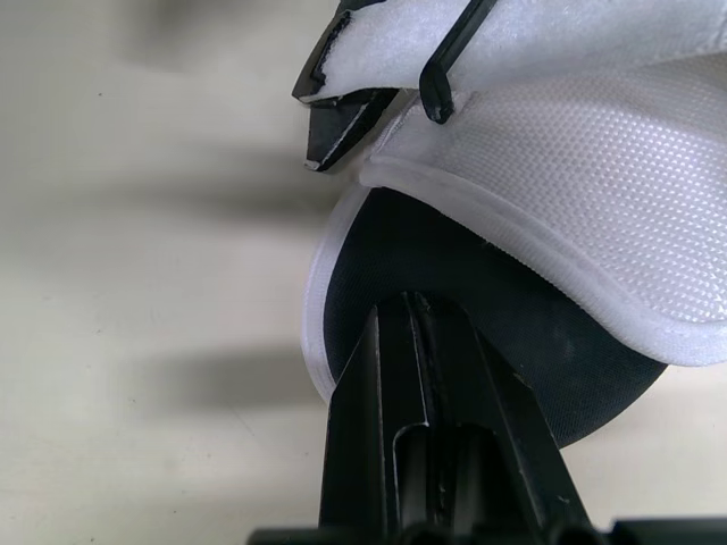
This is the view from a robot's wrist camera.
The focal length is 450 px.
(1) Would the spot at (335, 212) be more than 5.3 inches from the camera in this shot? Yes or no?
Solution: no
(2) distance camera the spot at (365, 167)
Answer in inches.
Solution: 3.7 inches
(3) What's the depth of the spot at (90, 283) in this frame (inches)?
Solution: 4.1 inches
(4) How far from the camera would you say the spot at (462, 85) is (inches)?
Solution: 2.8 inches
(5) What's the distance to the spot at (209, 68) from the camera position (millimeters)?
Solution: 104 millimeters
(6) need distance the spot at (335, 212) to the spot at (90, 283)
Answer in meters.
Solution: 0.060 meters
